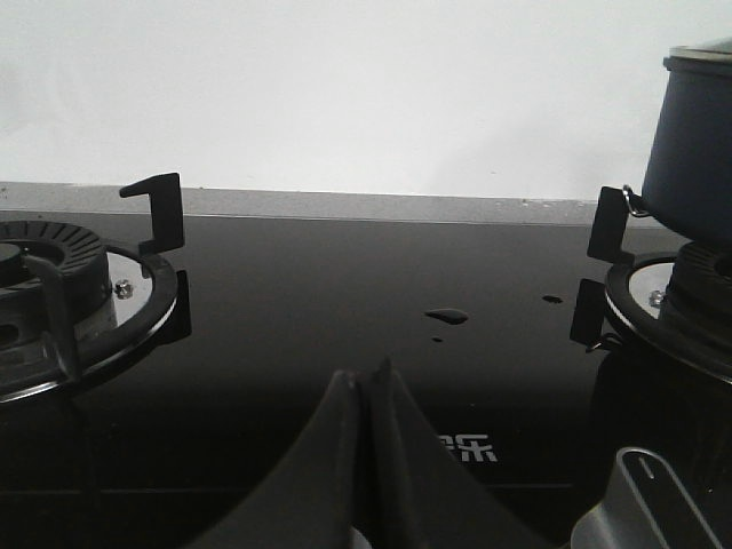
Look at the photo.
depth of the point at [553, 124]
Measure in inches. It's roughly 21.9 in from the lens.
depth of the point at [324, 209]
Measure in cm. Roughly 50.3 cm.
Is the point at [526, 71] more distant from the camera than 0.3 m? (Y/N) Y
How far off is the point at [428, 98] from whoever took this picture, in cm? The depth is 53.4 cm.
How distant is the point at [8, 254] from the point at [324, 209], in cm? Straight line: 26.5 cm.
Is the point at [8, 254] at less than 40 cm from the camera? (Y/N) Y
